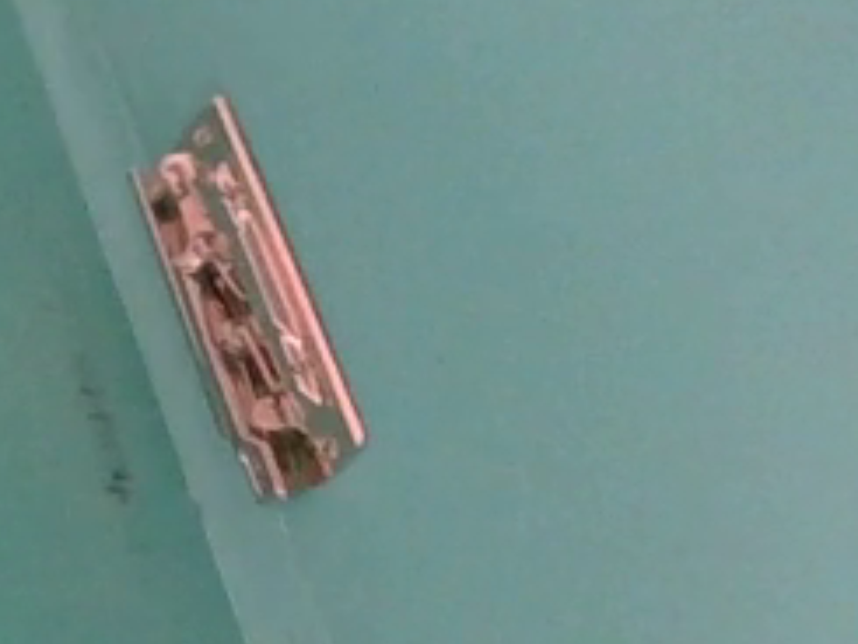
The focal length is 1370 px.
longest side of the metal clip - 3.7 inches
measured distance the folder at (744, 204) to the metal clip at (250, 344) - 5.2 inches
measured depth of the folder - 9.5 inches
